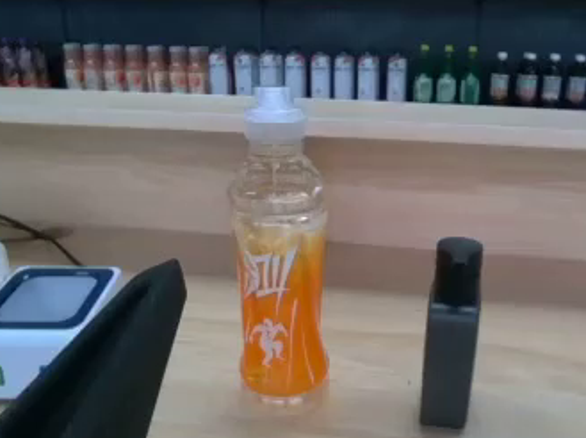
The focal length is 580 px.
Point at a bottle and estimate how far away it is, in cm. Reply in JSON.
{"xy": [275, 187], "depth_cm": 36.2}
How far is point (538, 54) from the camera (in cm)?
208.1
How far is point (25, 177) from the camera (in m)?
0.793
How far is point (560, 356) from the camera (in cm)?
53.8
